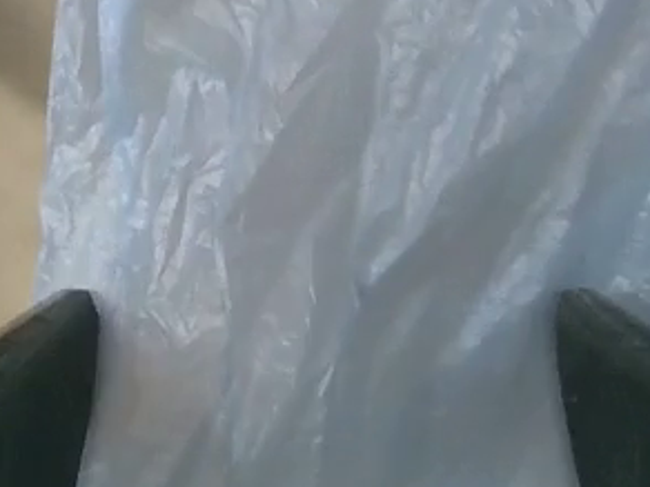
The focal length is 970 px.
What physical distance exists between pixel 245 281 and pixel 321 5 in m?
0.047

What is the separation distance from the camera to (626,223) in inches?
5.56

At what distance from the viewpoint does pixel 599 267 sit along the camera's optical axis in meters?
0.144

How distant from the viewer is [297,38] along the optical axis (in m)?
0.155

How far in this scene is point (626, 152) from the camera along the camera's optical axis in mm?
139

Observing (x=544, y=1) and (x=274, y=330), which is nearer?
(x=544, y=1)

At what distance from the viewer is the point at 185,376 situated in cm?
16.5

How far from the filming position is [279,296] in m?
0.161

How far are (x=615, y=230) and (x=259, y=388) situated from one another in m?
0.063

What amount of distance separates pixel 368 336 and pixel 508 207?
1.22 inches

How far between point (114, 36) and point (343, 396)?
0.243 feet

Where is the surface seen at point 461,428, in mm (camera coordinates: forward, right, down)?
(158, 22, 30)

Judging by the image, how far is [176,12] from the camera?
0.537 ft

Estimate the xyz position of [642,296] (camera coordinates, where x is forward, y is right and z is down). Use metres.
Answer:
(0.142, 0.047, 0.008)

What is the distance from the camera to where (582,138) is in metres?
0.141

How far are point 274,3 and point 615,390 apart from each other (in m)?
0.081

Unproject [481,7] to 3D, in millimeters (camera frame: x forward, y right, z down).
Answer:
(143, 23, -35)

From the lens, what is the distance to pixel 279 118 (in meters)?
0.157
